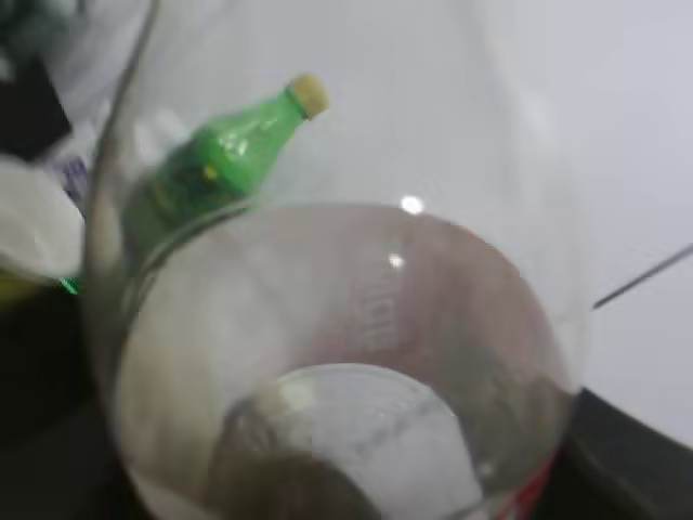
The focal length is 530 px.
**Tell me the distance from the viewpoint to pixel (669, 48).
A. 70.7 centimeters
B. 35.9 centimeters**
B. 35.9 centimeters

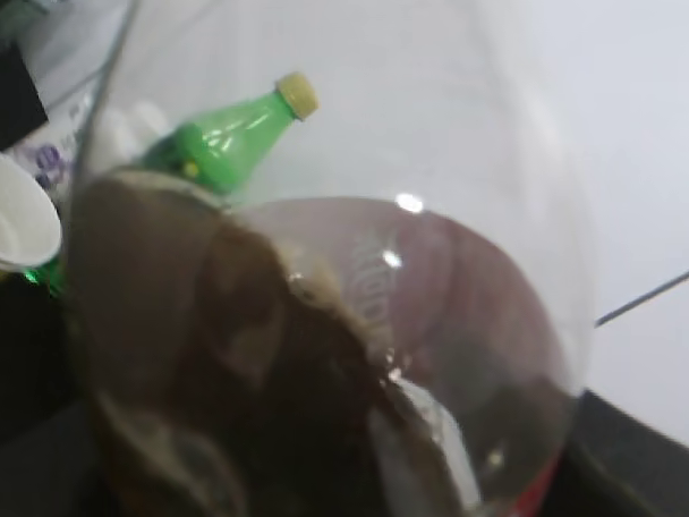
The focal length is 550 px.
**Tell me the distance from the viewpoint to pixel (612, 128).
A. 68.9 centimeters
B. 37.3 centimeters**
B. 37.3 centimeters

